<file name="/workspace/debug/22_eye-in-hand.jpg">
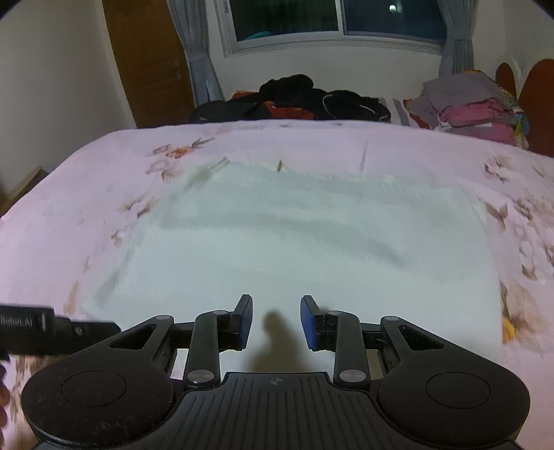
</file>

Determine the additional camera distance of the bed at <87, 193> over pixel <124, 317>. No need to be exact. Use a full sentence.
The depth of the bed at <87, 193> exceeds that of pixel <124, 317> by 0.22 m.
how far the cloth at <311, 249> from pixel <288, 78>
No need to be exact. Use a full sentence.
distance from the cloth at <311, 249> to pixel <288, 78> is roughly 1.47 m
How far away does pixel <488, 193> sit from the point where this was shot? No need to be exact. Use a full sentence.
The camera is separated from pixel <488, 193> by 0.28 m.
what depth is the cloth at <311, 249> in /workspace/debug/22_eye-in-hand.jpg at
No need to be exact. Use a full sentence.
The distance from the camera to the cloth at <311, 249> in /workspace/debug/22_eye-in-hand.jpg is 0.24 m.
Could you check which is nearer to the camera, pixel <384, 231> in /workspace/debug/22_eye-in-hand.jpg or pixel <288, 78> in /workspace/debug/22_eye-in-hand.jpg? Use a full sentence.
Of pixel <288, 78> in /workspace/debug/22_eye-in-hand.jpg and pixel <384, 231> in /workspace/debug/22_eye-in-hand.jpg, the one nearer the lens is pixel <384, 231> in /workspace/debug/22_eye-in-hand.jpg.
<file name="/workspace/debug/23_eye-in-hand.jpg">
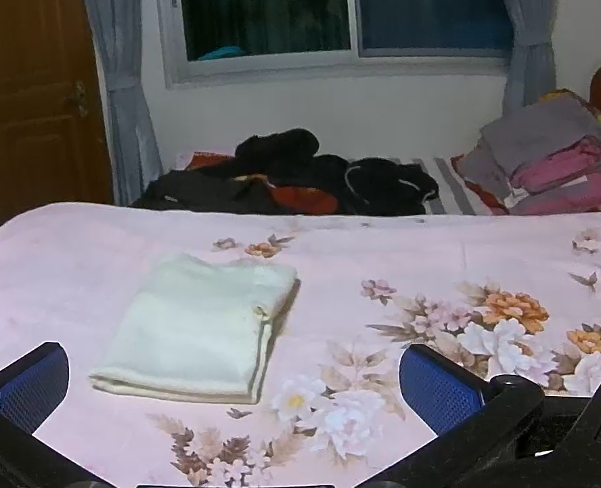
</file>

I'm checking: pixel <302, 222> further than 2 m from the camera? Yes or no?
no
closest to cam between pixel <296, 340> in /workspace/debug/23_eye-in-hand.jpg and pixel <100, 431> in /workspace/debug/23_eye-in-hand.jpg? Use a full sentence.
Of pixel <296, 340> in /workspace/debug/23_eye-in-hand.jpg and pixel <100, 431> in /workspace/debug/23_eye-in-hand.jpg, the shallower in depth is pixel <100, 431> in /workspace/debug/23_eye-in-hand.jpg.
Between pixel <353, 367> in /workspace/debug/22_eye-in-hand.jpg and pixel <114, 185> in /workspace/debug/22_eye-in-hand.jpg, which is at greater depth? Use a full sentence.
Of pixel <353, 367> in /workspace/debug/22_eye-in-hand.jpg and pixel <114, 185> in /workspace/debug/22_eye-in-hand.jpg, the one sitting further away is pixel <114, 185> in /workspace/debug/22_eye-in-hand.jpg.
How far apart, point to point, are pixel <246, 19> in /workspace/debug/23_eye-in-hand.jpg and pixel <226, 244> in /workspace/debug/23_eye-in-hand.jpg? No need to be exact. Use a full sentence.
The segment joining pixel <246, 19> in /workspace/debug/23_eye-in-hand.jpg and pixel <226, 244> in /workspace/debug/23_eye-in-hand.jpg has a length of 1.80 m.
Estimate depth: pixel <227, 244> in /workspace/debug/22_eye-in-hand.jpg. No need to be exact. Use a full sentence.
From the lens, pixel <227, 244> in /workspace/debug/22_eye-in-hand.jpg is about 0.26 m away.
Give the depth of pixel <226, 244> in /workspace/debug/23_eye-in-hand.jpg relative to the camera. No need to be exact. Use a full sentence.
The distance between the camera and pixel <226, 244> in /workspace/debug/23_eye-in-hand.jpg comes out to 0.88 m.
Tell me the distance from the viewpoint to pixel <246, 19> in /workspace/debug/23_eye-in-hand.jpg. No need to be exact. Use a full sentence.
The range from the camera to pixel <246, 19> in /workspace/debug/23_eye-in-hand.jpg is 2.30 m.
